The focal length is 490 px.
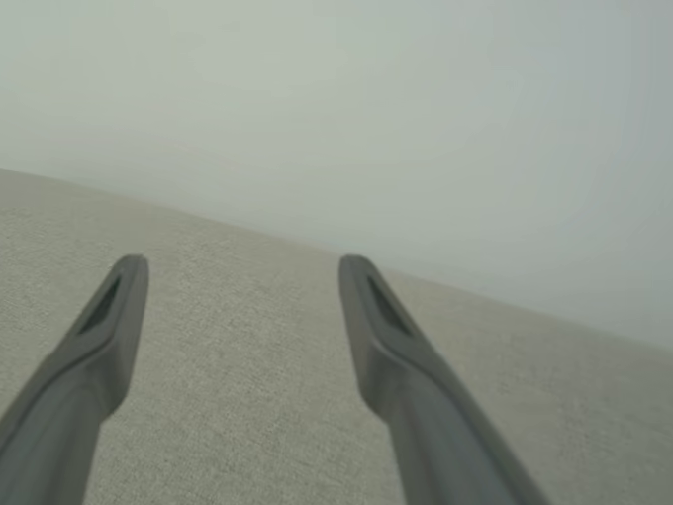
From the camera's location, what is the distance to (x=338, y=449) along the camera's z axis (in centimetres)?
27.9

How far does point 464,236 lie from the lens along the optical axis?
0.600 meters

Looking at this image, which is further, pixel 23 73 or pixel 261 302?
pixel 23 73

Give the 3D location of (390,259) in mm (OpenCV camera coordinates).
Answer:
(66, 8, 640)

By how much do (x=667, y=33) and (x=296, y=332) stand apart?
41.6 centimetres

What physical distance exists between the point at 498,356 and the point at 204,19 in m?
0.495

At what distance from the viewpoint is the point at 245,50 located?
0.572 meters

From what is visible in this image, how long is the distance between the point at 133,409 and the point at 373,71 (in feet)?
1.414

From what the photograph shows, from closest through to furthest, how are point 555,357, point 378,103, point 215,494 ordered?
point 215,494 < point 555,357 < point 378,103

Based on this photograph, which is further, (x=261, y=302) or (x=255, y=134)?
(x=255, y=134)

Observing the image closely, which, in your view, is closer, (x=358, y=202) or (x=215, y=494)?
(x=215, y=494)

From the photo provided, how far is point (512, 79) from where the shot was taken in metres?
0.513

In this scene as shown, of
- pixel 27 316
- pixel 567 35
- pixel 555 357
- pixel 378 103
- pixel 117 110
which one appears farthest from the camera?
pixel 117 110

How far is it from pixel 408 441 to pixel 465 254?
55.1 centimetres

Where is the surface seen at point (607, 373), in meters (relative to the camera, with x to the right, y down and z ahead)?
(0.190, 0.086, 0.384)

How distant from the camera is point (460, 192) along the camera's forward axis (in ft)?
1.897

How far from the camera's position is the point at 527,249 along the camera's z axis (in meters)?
0.586

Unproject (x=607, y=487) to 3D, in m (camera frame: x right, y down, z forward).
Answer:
(0.145, 0.128, 0.291)

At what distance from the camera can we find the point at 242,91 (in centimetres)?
59.7

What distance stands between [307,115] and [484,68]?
7.72 inches

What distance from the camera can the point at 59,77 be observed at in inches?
26.45

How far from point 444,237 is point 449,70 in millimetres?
189

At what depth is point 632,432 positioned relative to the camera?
33.4cm
